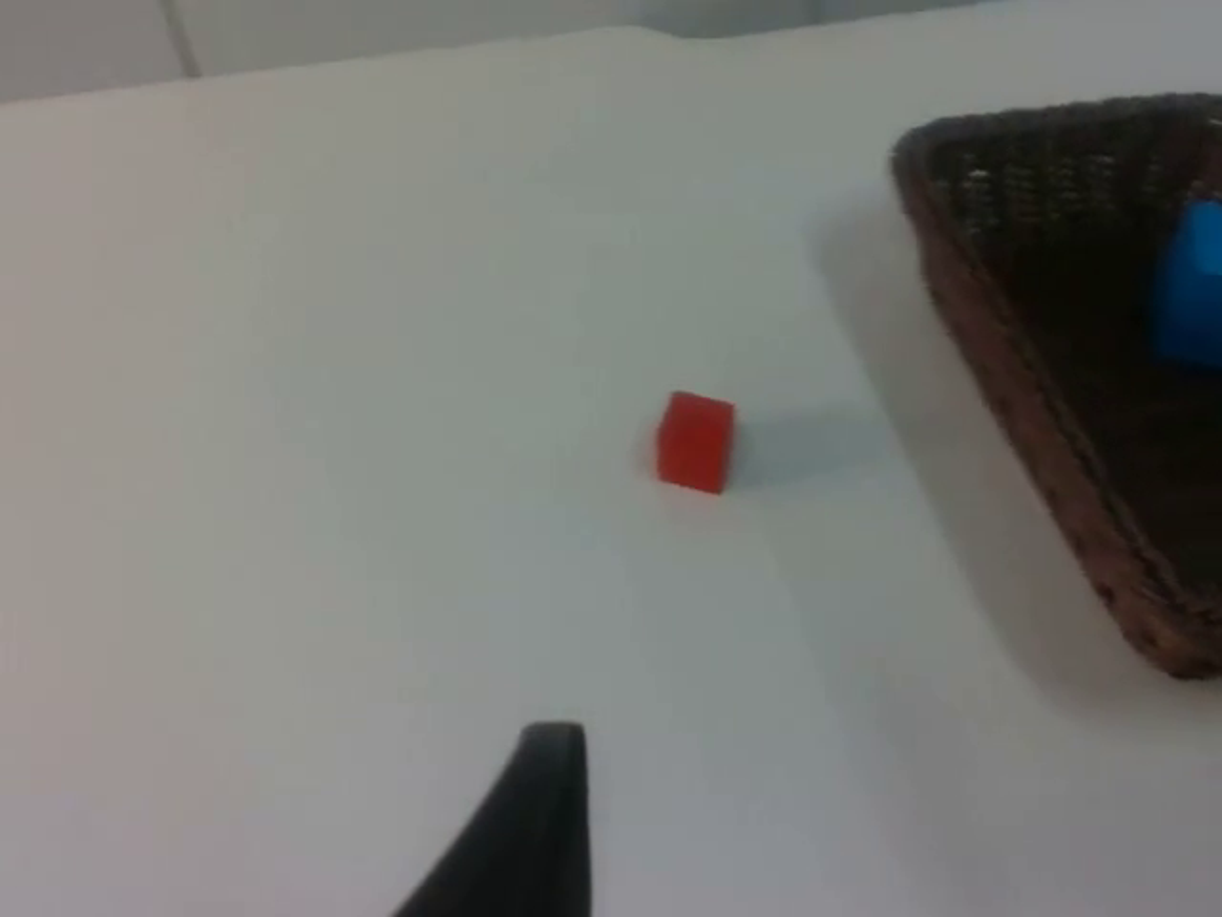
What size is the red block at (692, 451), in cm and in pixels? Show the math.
Actual size ≈ 4.0 cm
Endpoints: (685, 486), (704, 397)
Size in pixels = √((704 − 685)² + (486 − 397)²) = 91 px
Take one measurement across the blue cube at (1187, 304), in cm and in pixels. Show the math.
Actual size ≈ 6.9 cm
Endpoints: (1187, 207), (1187, 362)
Size in pixels = 362 − 207 = 155 px
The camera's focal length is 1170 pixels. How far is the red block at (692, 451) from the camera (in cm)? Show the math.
Distance = focal length × actual size ÷ size in pixels = 1170 × 4.0 ÷ 91 = 51.4 cm
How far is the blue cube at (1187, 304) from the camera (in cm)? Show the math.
Distance = focal length × actual size ÷ size in pixels = 1170 × 6.9 ÷ 155 = 52.1 cm
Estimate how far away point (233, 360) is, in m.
0.557
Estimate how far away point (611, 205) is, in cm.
63.0
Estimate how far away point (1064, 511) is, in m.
0.469
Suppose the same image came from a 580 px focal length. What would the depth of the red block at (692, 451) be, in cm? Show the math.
Distance = focal length × actual size ÷ size in pixels = 580 × 4.0 ÷ 91 = 25.5 cm
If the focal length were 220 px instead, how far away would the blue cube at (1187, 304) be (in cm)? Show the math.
Distance = focal length × actual size ÷ size in pixels = 220 × 6.9 ÷ 155 = 9.8 cm
